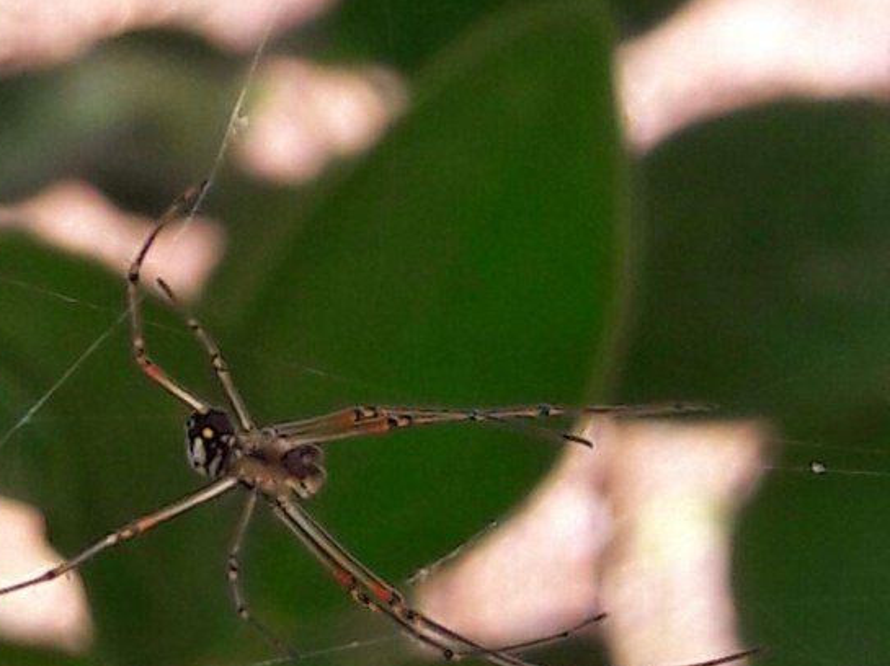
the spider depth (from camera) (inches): 5
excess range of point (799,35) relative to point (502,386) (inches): 2
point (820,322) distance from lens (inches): 6
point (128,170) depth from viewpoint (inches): 6
